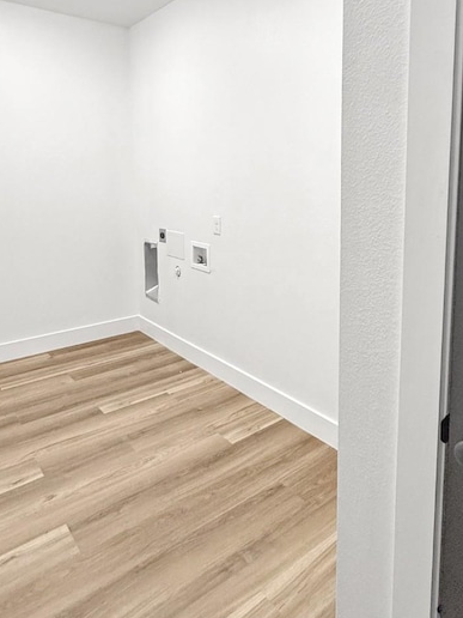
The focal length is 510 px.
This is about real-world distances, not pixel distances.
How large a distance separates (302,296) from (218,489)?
1057 millimetres

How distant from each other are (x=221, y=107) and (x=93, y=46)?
155cm

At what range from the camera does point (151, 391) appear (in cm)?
337

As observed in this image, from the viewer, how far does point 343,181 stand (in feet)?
3.39

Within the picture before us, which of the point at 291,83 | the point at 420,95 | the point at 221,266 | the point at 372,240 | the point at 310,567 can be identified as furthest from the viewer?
the point at 221,266

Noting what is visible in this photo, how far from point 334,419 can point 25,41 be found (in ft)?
11.0

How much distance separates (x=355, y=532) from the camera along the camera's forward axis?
1133 mm

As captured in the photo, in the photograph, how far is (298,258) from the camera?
2681mm

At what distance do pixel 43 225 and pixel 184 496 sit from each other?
2579 millimetres

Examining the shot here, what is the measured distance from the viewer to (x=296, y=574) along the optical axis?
1.80 m

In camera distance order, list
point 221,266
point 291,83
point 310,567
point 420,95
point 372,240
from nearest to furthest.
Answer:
1. point 420,95
2. point 372,240
3. point 310,567
4. point 291,83
5. point 221,266

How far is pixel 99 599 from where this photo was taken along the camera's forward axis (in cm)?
175

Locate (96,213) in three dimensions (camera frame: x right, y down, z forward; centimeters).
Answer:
(-111, -79, 424)

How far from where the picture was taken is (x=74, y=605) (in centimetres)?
173

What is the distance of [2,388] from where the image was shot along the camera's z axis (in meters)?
3.50

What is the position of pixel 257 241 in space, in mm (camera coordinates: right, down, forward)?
(160, -400, 2960)

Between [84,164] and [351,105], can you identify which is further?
[84,164]

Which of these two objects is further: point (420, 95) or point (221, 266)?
point (221, 266)

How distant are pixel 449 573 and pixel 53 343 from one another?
3730mm

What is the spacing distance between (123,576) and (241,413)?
1284 mm

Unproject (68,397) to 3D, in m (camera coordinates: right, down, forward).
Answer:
(-1.03, 0.56, 3.32)

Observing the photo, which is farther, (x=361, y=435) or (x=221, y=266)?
(x=221, y=266)

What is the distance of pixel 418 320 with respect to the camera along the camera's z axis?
894mm
